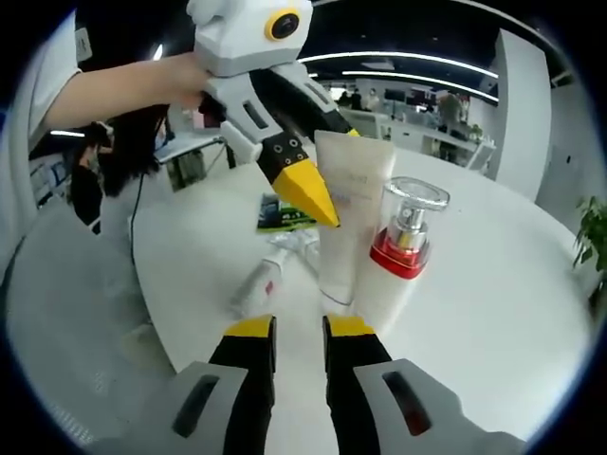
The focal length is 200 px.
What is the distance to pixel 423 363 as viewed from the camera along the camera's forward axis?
0.15 metres

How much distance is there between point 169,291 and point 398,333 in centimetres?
31.4

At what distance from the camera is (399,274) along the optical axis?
4.32 inches

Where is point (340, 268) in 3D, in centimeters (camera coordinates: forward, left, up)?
(17.1, -3.5, -3.5)

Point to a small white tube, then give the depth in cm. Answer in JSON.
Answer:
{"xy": [254, 286], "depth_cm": 22.1}

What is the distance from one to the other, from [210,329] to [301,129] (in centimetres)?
23.4

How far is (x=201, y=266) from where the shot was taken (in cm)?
28.8

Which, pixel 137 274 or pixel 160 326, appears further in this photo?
pixel 137 274

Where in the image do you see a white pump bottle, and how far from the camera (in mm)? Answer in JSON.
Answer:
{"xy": [403, 246], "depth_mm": 108}

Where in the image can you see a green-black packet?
(285, 209)

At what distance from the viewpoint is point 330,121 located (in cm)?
13.6

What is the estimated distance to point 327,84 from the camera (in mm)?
4247

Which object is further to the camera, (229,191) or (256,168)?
(256,168)

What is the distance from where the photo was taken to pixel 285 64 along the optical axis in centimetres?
12.6

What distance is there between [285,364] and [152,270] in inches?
10.77

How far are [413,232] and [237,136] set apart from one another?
12.1 cm

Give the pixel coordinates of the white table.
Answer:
[493,284]

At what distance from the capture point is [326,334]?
0.291 ft

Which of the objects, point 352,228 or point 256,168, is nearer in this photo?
point 352,228

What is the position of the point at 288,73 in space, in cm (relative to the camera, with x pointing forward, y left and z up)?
(12.8, 0.9, 12.7)

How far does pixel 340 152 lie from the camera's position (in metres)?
0.13
